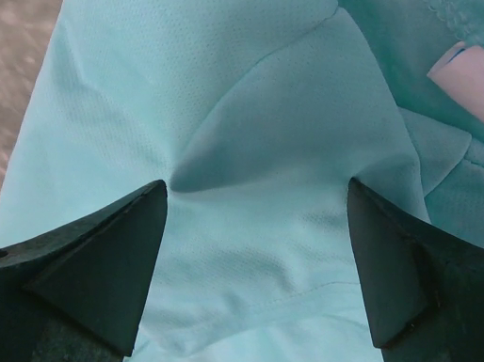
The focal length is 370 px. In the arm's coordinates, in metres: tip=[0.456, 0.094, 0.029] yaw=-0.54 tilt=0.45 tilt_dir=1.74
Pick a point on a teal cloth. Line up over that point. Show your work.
Teal cloth: pixel (238, 60)
Going straight down, the gripper lands at: (255, 188)
Offset right in the image: about -0.004 m
Offset up in the image: about 0.052 m
Image right, in the arm's axes = (cos(yaw), sin(yaw)) = (cos(-0.54), sin(-0.54)) = (0.858, -0.514)
Image up, in the arm's axes = (-sin(yaw), cos(yaw)) = (0.514, 0.858)
Move = offset right * image right + offset up * image up = -0.004 * (0.858, -0.514) + 0.052 * (0.514, 0.858) = (0.023, 0.047) m
Target = tip + move = (0.456, 0.094) + (0.023, 0.047) = (0.479, 0.141) m
Distance to move = sqrt(0.023^2 + 0.047^2) = 0.052 m
Already lined up (within 0.02 m)? 0.052 >= 0.02, so no
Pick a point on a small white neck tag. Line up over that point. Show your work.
Small white neck tag: pixel (466, 73)
Going straight down, the gripper lands at: (255, 188)
Offset right in the image: about 0.066 m
Offset up in the image: about 0.053 m
Image right, in the arm's axes = (cos(yaw), sin(yaw)) = (cos(-0.54), sin(-0.54)) = (0.858, -0.514)
Image up, in the arm's axes = (-sin(yaw), cos(yaw)) = (0.514, 0.858)
Move = offset right * image right + offset up * image up = 0.066 * (0.858, -0.514) + 0.053 * (0.514, 0.858) = (0.084, 0.012) m
Target = tip + move = (0.456, 0.094) + (0.084, 0.012) = (0.540, 0.106) m
Distance to move = sqrt(0.084^2 + 0.012^2) = 0.085 m
Already lined up (within 0.02 m)? 0.085 >= 0.02, so no
